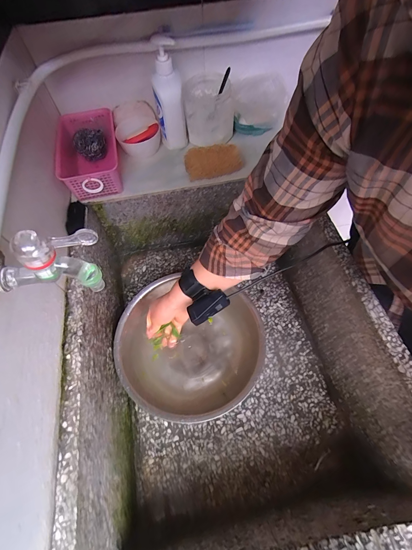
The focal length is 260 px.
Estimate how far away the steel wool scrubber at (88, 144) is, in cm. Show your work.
Endpoints: (73, 144), (106, 144)
Physical size ≈ 6.9 cm
Size in pixels = 106 - 73 = 33 px
Depth = focal length × physical size / size in pixels = 260 × 6.9 / 33 = 54.4 cm
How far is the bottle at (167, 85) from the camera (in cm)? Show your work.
Endpoints: (159, 35), (174, 150)
Physical size ≈ 23.5 cm
Size in pixels = √((174 - 159)² + (150 - 35)²) = 116 px
Depth = focal length × physical size / size in pixels = 260 × 23.5 / 116 = 52.7 cm
